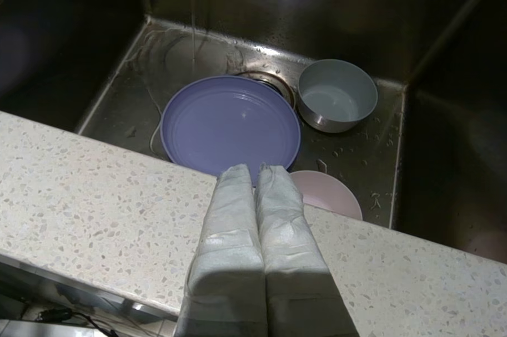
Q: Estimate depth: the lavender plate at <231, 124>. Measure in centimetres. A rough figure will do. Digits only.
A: 53
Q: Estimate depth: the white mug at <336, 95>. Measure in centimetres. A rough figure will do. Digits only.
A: 56
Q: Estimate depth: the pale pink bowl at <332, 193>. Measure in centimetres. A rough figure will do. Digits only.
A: 46
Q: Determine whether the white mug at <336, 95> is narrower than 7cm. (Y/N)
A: N
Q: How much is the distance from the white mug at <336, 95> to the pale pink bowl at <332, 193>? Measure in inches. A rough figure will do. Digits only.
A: 8
